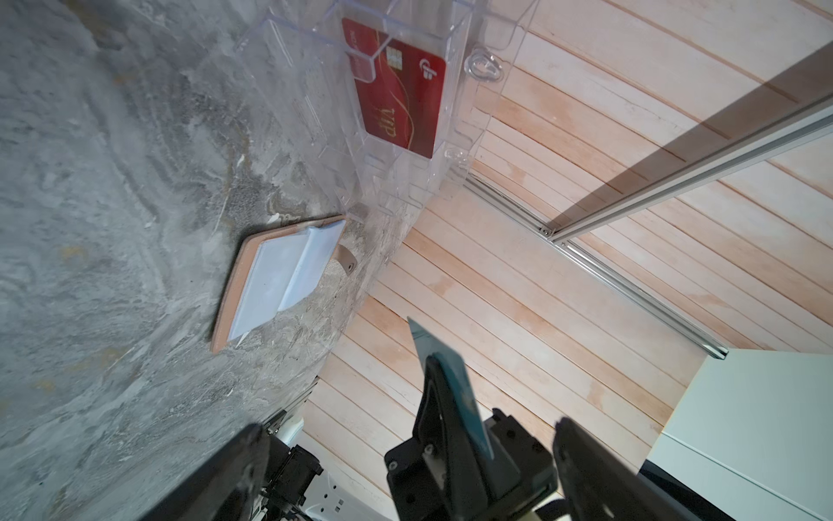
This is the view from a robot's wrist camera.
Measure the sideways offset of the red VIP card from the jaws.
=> right by 0.004 metres
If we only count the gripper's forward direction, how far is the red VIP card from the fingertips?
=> ~0.138 metres
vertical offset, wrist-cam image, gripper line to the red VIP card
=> up by 0.095 metres
